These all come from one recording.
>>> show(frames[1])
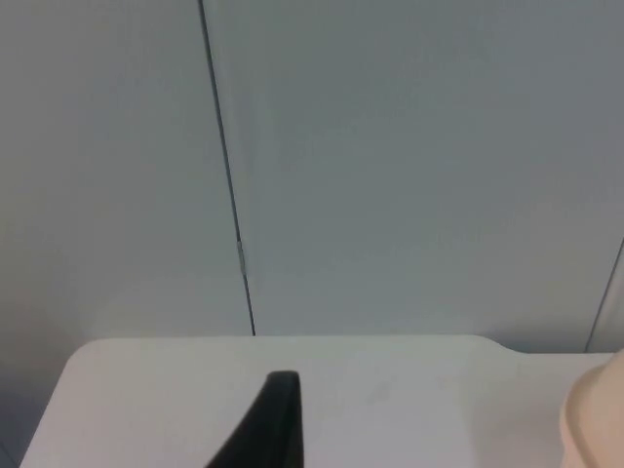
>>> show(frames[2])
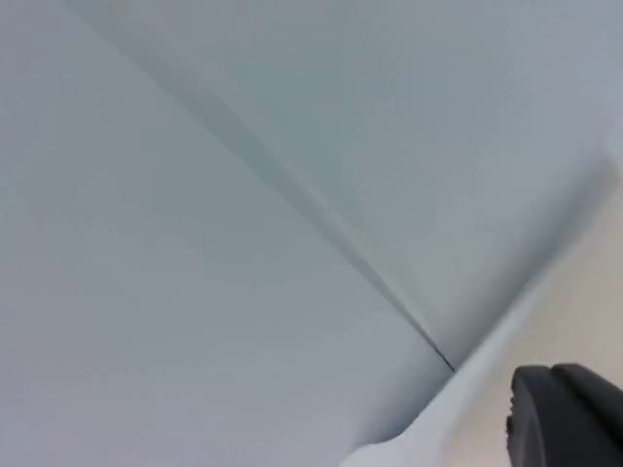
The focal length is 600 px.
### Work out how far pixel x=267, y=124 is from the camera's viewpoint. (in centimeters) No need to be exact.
42

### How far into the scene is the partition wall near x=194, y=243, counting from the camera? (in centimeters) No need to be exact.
43

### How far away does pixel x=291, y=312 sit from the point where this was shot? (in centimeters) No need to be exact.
51

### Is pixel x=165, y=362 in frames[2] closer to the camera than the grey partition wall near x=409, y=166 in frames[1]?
yep

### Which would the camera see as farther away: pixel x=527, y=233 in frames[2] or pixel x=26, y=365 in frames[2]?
pixel x=527, y=233 in frames[2]

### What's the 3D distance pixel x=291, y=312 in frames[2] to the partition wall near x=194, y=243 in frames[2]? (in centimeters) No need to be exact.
12

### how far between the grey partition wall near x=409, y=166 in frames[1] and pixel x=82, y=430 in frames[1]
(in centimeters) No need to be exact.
43

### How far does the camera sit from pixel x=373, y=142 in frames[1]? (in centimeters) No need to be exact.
56

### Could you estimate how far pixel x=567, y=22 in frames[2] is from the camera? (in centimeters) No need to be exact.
55

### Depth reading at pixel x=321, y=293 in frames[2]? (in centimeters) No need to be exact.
51

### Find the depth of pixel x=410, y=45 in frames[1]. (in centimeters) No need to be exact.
50

